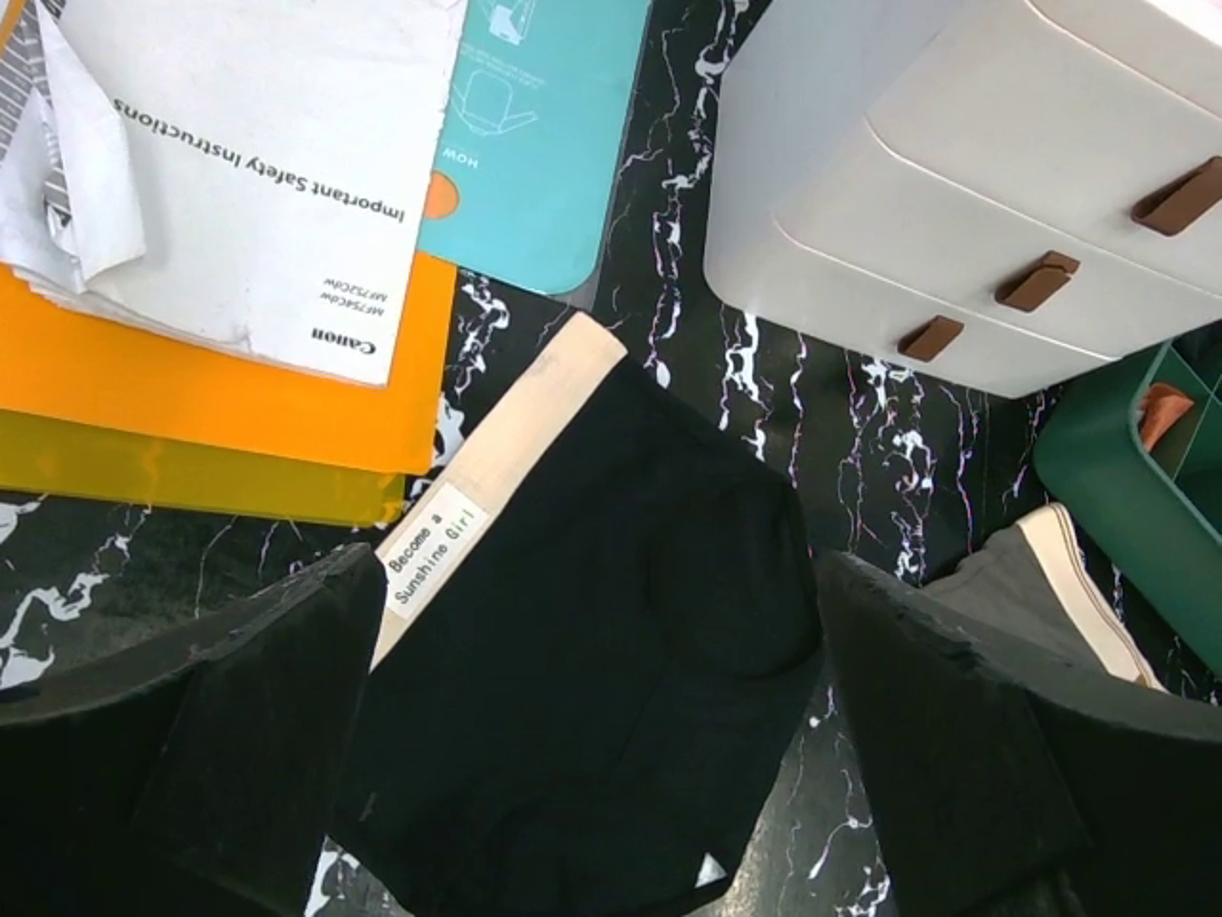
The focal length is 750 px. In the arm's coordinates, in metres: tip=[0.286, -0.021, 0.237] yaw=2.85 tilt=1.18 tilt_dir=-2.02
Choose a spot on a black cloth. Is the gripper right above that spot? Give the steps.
Black cloth: at (575, 730)
Going straight down, the gripper lands at: (439, 631)
Error right in the picture ≈ 0.070 m
Error up in the picture ≈ -0.045 m
Picture right, in the arm's axes = (cos(yaw), sin(yaw)) = (cos(2.85), sin(2.85)) = (-0.958, 0.287)
Picture up, in the arm's axes = (-sin(yaw), cos(yaw)) = (-0.287, -0.958)
Move = error right × picture right + error up × picture up = 0.070 × (-0.958, 0.287) + (-0.045) × (-0.287, -0.958) = (-0.054, 0.063) m
New position = tip + move = (0.286, -0.021) + (-0.054, 0.063) = (0.232, 0.042) m
Length of the move = √((-0.054)² + 0.063²) = 0.083 m
Lined up (within 0.02 m)? 0.083 ≥ 0.02, so no
